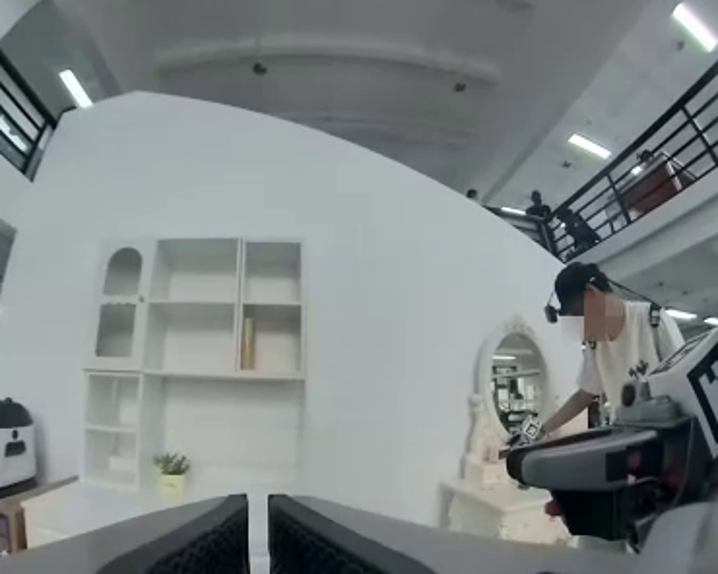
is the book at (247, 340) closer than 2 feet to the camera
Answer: nope
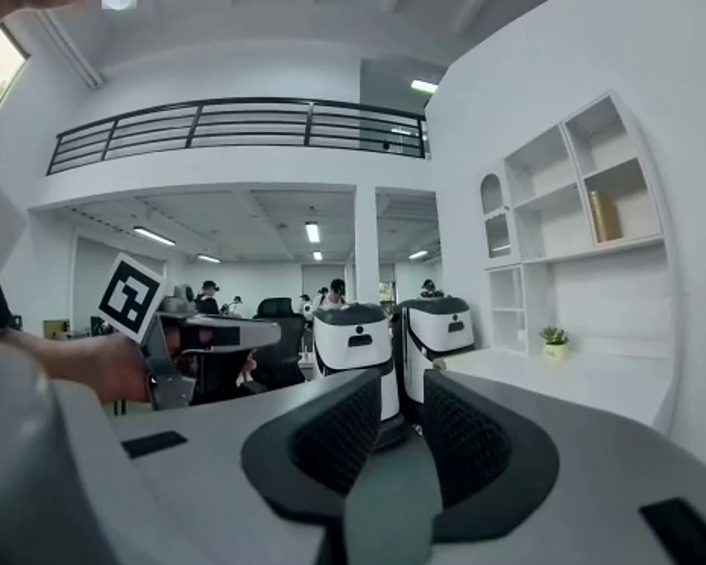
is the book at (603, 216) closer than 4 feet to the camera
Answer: yep
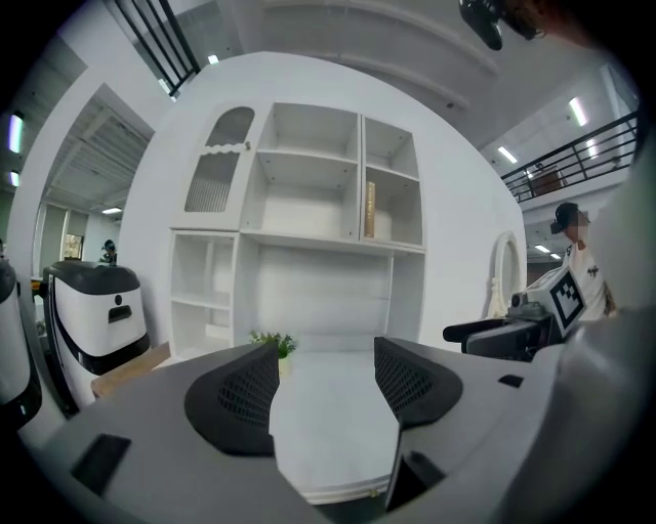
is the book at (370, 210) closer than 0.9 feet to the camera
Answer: nope
